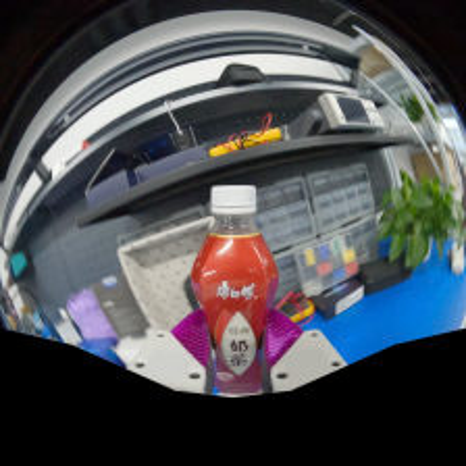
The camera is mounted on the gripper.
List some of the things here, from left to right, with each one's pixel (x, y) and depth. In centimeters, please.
- dark blue box: [111, 188], 36.0 cm
- white fabric basket: [157, 267], 46.0 cm
- dark blue box: [194, 154], 40.8 cm
- yellow multimeter: [275, 134], 36.5 cm
- clear plastic organizer box: [283, 215], 49.1 cm
- clear plastic organizer box: [325, 265], 46.8 cm
- black box: [331, 302], 40.9 cm
- clear plastic organizer box: [340, 196], 49.8 cm

